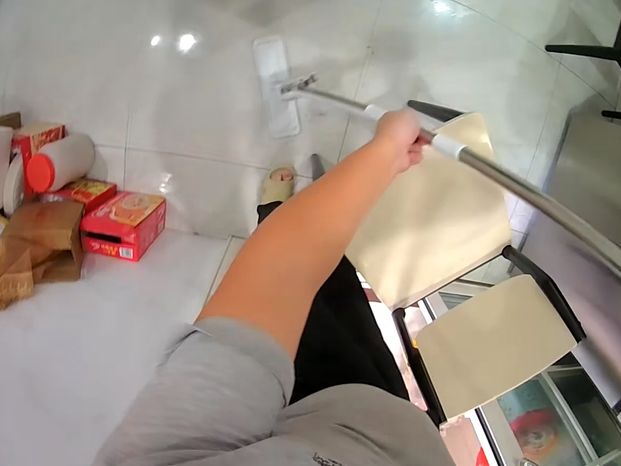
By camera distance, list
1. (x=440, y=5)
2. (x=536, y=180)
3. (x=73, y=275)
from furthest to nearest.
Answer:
(x=536, y=180) > (x=440, y=5) > (x=73, y=275)

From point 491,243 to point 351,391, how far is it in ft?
2.121

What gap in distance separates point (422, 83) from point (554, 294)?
2.608 ft

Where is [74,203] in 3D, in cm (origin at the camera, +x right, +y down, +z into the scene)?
(-80.4, -11.4, 89.1)

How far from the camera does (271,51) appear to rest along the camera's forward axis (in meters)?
0.930

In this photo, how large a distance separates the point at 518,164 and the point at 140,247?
1.401 meters

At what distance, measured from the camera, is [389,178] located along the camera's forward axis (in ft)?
1.339

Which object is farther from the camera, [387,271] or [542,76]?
[542,76]

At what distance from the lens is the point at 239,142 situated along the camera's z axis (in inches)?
40.88

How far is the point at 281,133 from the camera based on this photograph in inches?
40.64

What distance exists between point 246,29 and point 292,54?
0.579 feet

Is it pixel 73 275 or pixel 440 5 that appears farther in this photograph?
pixel 440 5

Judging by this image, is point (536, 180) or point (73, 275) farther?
point (536, 180)

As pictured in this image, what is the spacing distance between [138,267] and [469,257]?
38.12 inches

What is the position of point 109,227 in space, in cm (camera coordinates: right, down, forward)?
(-60.0, -2.3, 84.0)

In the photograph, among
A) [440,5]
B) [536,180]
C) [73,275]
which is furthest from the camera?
[536,180]

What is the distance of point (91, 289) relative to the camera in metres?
0.768

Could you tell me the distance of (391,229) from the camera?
76.1 centimetres

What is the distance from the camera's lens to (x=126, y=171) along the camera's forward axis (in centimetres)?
106.5

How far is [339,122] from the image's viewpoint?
1053 millimetres

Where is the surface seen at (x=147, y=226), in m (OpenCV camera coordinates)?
(-0.535, -0.026, 0.970)

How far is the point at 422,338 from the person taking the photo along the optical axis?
2.359 ft

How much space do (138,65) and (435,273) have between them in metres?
1.177
